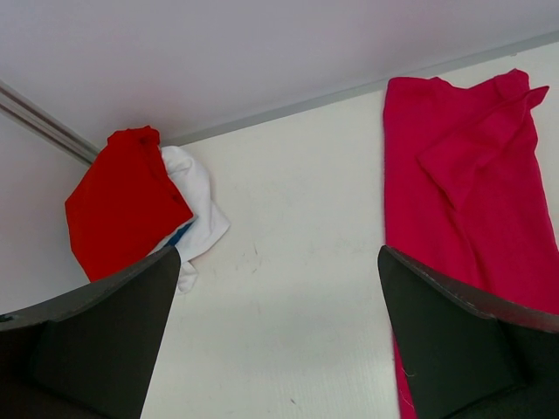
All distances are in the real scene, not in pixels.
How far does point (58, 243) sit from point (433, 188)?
583mm

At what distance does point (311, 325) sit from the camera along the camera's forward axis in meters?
0.453

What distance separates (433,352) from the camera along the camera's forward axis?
0.097 meters

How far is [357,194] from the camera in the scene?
1.631ft

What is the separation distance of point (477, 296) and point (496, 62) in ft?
1.838

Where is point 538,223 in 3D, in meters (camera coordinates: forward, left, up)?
(0.411, -0.312, -0.010)

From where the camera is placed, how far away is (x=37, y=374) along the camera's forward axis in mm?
65

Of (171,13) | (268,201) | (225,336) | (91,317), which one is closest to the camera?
(91,317)

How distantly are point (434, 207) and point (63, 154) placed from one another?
0.621m

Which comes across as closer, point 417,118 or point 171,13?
point 171,13

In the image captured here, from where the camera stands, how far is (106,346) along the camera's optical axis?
9.0 cm

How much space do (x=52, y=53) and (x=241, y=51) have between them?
0.254m

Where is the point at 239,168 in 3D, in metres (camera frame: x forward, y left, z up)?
(0.569, 0.069, 0.078)

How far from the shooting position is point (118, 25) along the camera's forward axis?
428 millimetres

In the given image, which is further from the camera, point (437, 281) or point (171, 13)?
point (171, 13)

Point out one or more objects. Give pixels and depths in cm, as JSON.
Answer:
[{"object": "crimson-pink t-shirt", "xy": [463, 201], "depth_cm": 43.6}, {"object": "bright red t-shirt", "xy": [122, 205], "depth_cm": 48.8}, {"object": "white t-shirt", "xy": [199, 205], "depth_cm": 52.0}, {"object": "blue t-shirt", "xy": [177, 234], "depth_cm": 49.7}]

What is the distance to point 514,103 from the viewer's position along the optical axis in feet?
1.502

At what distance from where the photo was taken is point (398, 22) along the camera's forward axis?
1.525 ft
